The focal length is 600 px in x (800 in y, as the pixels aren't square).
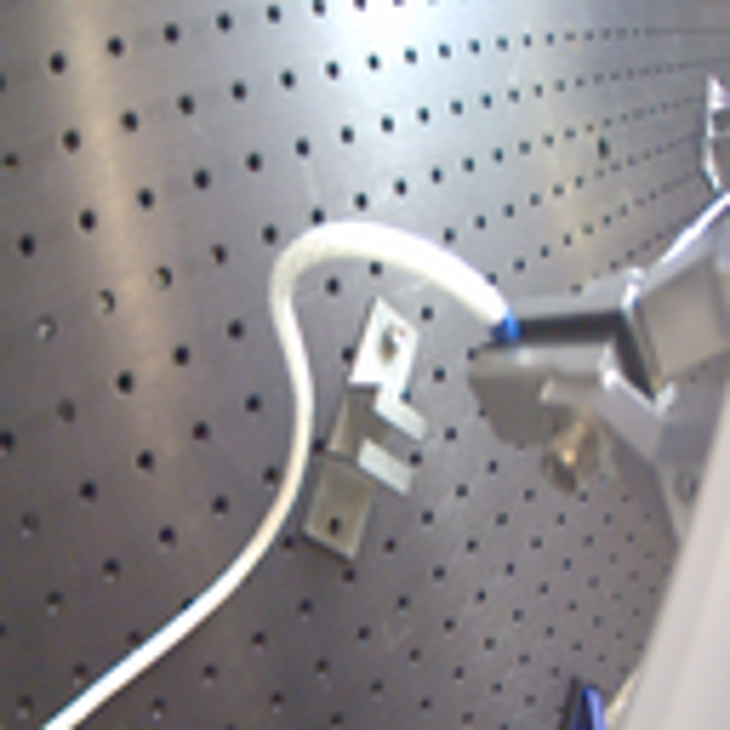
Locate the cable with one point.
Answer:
(288,316)

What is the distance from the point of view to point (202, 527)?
23.4 centimetres

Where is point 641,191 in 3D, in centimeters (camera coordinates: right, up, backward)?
(20.7, 10.2, -41.9)

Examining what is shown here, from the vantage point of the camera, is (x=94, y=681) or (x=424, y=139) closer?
(x=94, y=681)

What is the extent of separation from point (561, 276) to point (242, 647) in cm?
24.9

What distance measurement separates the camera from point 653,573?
0.431 m

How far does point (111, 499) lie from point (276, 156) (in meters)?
0.128

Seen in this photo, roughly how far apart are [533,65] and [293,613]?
0.910ft

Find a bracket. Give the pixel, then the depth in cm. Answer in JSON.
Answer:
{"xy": [373, 430], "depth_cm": 27.1}

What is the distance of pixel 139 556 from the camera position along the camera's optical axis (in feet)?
0.719

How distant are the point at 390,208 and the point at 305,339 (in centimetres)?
6.7

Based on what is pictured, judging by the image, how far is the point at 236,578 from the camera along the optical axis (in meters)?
0.233

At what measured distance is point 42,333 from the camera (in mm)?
201

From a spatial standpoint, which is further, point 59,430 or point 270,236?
point 270,236

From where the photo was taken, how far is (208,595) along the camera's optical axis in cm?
23.0

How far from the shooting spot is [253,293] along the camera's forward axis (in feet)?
0.811

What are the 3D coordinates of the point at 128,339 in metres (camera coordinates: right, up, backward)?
(-0.093, 0.009, -0.217)

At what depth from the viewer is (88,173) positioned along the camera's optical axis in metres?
0.207

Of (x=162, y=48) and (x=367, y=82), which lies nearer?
(x=162, y=48)
